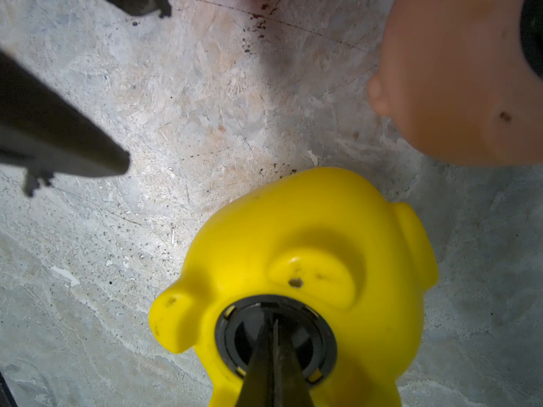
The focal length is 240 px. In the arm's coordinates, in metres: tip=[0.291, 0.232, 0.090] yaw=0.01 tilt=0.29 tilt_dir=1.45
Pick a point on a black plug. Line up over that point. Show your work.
Black plug: pixel (243, 336)
Spot straight below the gripper: (265, 251)
Error right in the image ≈ -0.011 m
Error up in the image ≈ 0.001 m
Image right, in the arm's axes = (cos(yaw), sin(yaw)) = (cos(0.01), sin(0.01)) = (1.000, 0.010)
Image up, in the arm's axes = (-sin(yaw), cos(yaw)) = (-0.010, 1.000)
Move = error right · image right + error up · image up = -0.011 · (1.000, 0.010) + 0.001 · (-0.010, 1.000) = (-0.011, 0.001) m
Goal = tip + move = (0.291, 0.232) + (-0.011, 0.001) = (0.280, 0.233) m
Length of the move = √((-0.011)² + 0.001²) = 0.011 m
Lined up before the move (within 0.02 m)? 0.011 < 0.02, so yes
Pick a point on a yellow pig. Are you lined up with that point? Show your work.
Yellow pig: pixel (291, 248)
Spot straight below the gripper: (265, 251)
Error right in the image ≈ 0.006 m
Error up in the image ≈ 0.039 m
Image right, in the arm's axes = (cos(yaw), sin(yaw)) = (cos(0.01), sin(0.01)) = (1.000, 0.010)
Image up, in the arm's axes = (-sin(yaw), cos(yaw)) = (-0.010, 1.000)
Move = error right · image right + error up · image up = 0.006 · (1.000, 0.010) + 0.039 · (-0.010, 1.000) = (0.006, 0.039) m
Goal = tip + move = (0.291, 0.232) + (0.006, 0.039) = (0.297, 0.271) m
Length of the move = √(0.006² + 0.039²) = 0.039 m
Lined up (within 0.02 m)? 0.039 ≥ 0.02, so no
